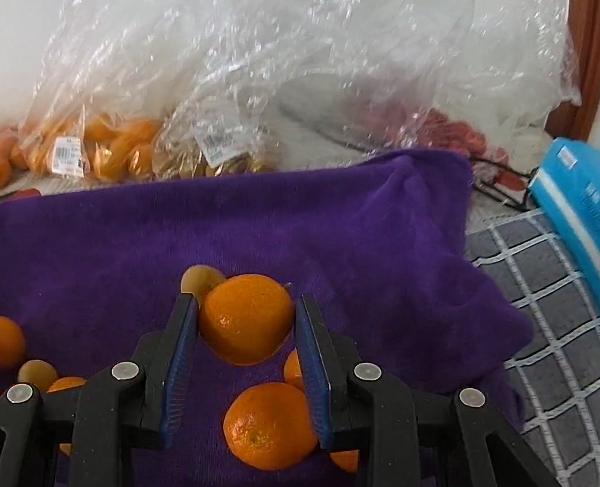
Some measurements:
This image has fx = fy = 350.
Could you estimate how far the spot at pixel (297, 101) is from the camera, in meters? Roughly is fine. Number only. 0.25
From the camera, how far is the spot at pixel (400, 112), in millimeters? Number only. 253
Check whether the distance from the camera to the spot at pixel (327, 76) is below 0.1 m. no
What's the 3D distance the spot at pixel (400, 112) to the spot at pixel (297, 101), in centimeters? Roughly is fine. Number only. 8
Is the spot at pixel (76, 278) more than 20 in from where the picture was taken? no
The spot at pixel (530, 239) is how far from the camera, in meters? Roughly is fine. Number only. 0.23
